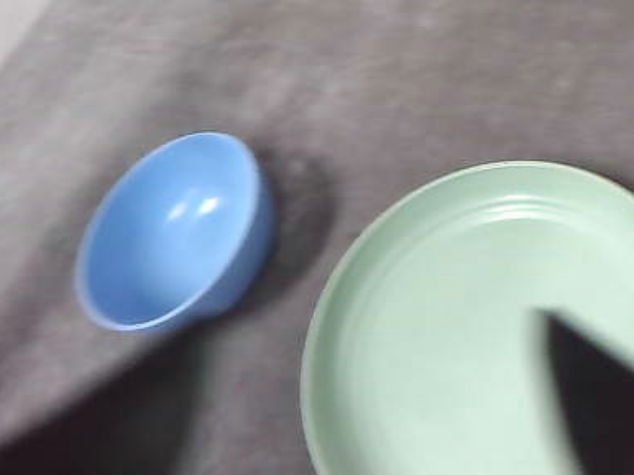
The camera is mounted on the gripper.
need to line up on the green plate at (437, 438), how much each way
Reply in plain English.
Lining up the fingers on the green plate means moving them 3.1 cm right and 18.5 cm down.
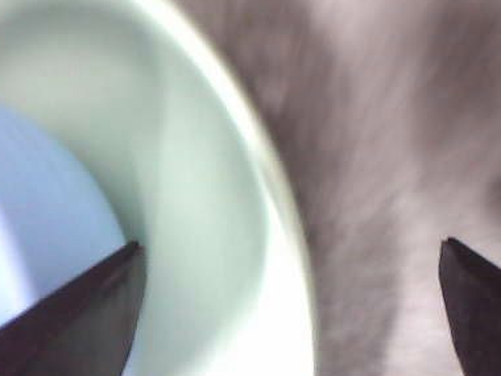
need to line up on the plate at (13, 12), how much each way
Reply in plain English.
Lining up the fingers on the plate at (13, 12) means moving them 8.4 cm left and 3.7 cm up.
